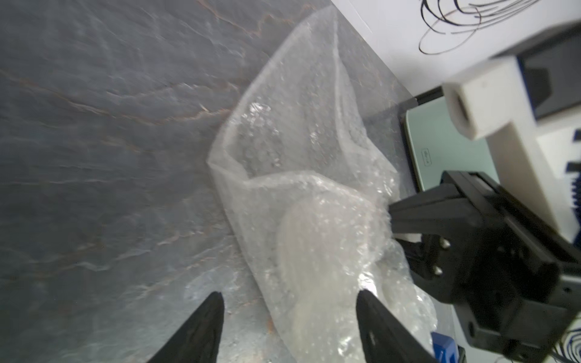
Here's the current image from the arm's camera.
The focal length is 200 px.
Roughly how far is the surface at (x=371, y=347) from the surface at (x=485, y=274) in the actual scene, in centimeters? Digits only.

9.2

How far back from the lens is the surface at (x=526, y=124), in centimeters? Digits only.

9.3

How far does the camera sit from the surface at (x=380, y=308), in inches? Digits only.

3.1

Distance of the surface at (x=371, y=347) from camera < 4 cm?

No.

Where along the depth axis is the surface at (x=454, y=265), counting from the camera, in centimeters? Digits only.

12.7

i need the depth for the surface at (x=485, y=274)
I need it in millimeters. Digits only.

119

